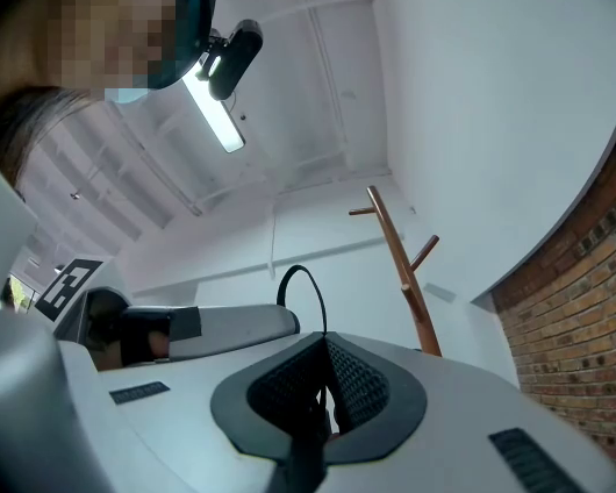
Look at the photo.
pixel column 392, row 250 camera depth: 37.6 centimetres
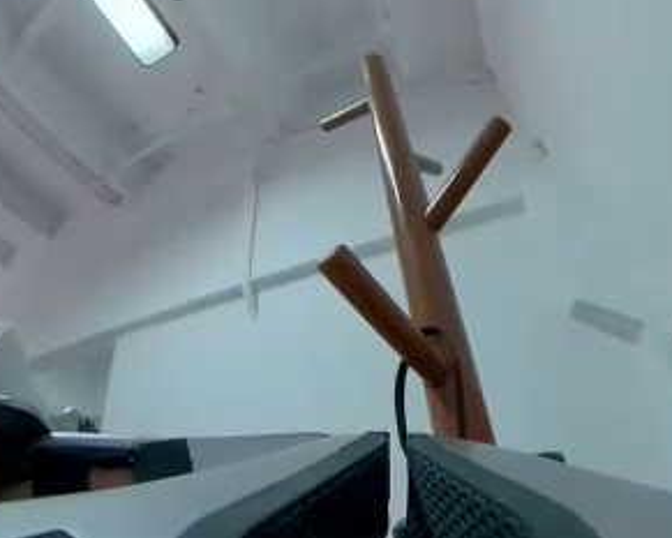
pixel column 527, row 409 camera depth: 84.5 centimetres
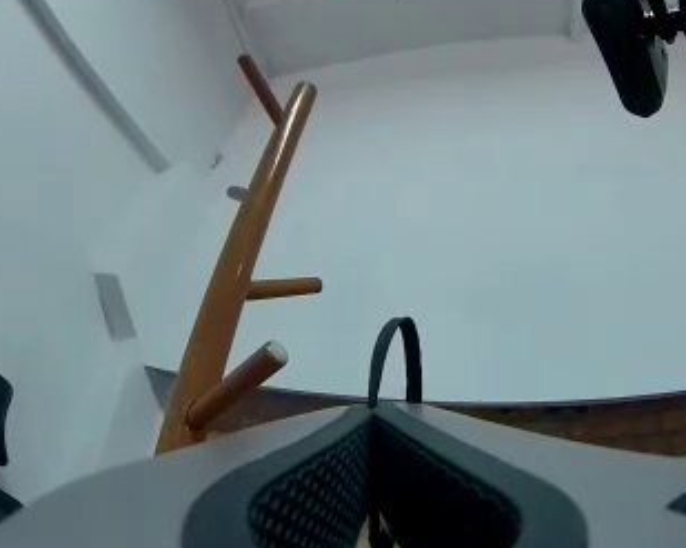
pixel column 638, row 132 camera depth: 86.9 centimetres
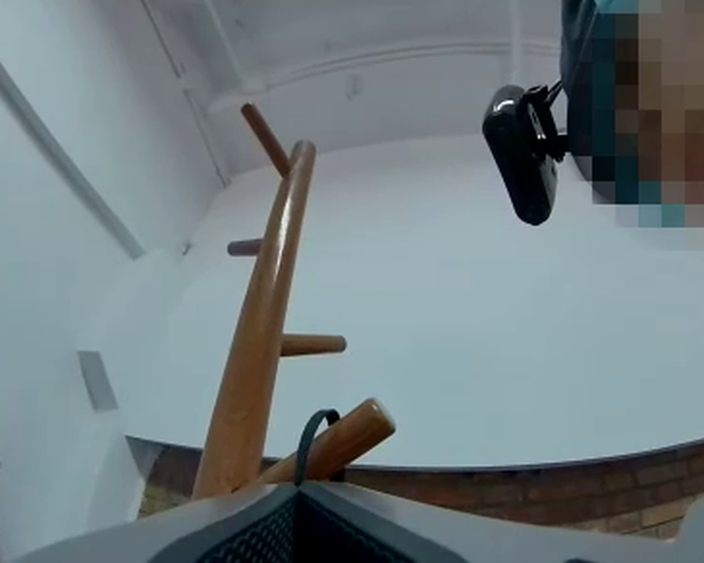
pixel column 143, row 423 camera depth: 68.5 centimetres
